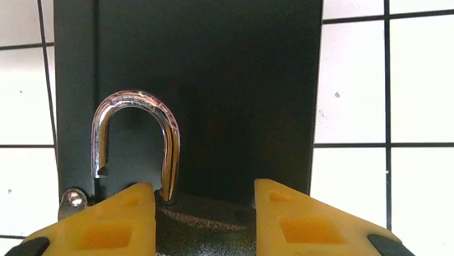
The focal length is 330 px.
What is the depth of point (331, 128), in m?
0.263
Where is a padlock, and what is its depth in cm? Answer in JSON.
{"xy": [201, 239], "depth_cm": 8.1}
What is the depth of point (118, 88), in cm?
10.6
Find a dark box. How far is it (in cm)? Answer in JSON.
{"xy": [206, 5], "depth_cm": 10.1}
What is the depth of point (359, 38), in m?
0.251
